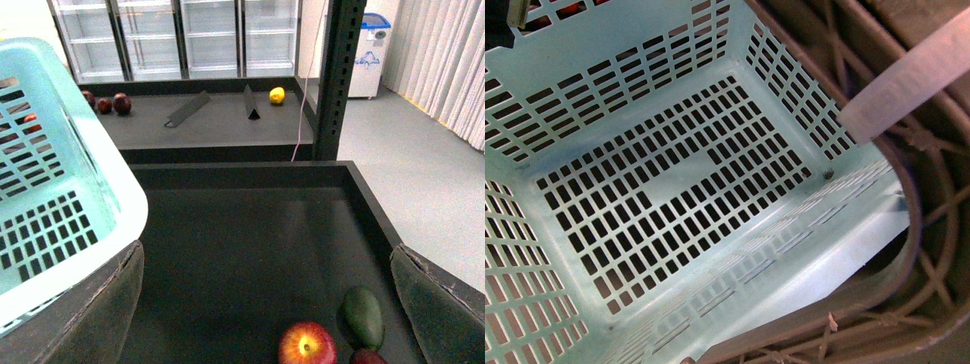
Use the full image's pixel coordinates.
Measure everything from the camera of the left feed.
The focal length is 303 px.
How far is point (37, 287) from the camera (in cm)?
16.2
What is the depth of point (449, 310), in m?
0.075
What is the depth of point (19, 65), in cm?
31.2
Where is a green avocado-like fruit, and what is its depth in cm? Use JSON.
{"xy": [364, 317], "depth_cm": 45.6}
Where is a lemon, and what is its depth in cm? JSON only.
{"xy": [278, 94], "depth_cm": 133.0}
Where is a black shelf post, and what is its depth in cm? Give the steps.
Position in the image: (337, 76)
Endpoints: (322, 76), (350, 81)
Size in pixels = sqrt((350 - 322)^2 + (81 - 76)^2) = 28 px
Real size ≈ 6.5 cm
Depth = focal length * real size / size in pixels = 303 * 6.5 / 28 = 70.3 cm
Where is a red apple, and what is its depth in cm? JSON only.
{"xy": [307, 345], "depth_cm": 40.1}
